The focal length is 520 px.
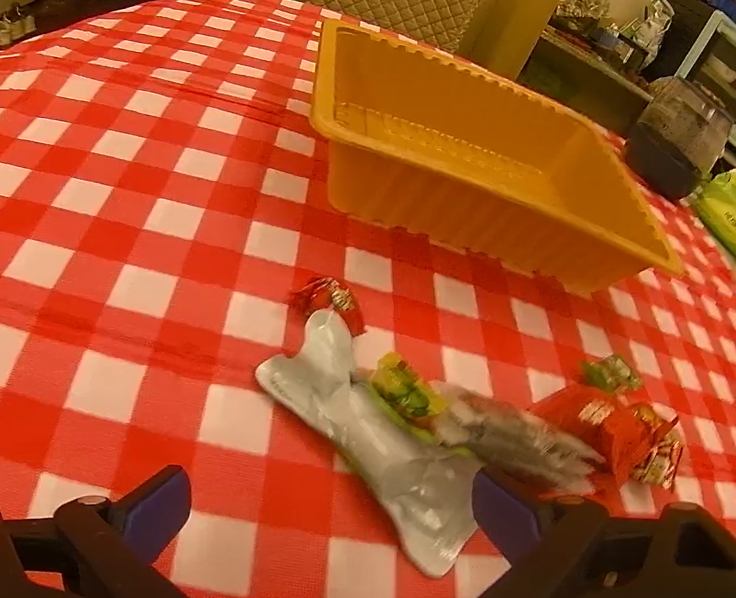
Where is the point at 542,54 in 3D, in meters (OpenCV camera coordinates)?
(0.527, -0.738, 1.366)

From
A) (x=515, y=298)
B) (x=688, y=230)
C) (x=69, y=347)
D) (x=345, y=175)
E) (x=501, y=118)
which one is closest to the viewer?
(x=69, y=347)

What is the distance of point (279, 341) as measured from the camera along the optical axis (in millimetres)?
234

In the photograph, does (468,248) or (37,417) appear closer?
(37,417)

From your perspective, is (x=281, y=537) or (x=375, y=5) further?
(x=375, y=5)

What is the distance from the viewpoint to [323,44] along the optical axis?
0.34 meters

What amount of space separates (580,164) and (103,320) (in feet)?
1.36

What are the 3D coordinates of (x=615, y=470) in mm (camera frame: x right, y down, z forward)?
(120, 79, 218)

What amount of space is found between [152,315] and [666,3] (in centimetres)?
155.4

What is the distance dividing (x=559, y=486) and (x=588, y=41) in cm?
130.9

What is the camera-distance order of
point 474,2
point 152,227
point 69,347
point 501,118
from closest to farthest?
1. point 69,347
2. point 152,227
3. point 501,118
4. point 474,2

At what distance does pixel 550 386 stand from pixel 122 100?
0.34 metres

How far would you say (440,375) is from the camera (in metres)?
0.26

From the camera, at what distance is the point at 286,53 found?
1.551 feet

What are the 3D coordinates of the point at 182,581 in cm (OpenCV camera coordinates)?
(-6.2, 9.5, 14.8)

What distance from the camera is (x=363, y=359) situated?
245 millimetres

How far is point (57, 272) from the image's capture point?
0.21m

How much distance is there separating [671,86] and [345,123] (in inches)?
20.13

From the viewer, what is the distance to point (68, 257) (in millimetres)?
220

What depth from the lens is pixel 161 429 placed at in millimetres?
183

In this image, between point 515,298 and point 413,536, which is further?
point 515,298

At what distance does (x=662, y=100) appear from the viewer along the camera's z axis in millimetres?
601

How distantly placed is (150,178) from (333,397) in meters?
0.17
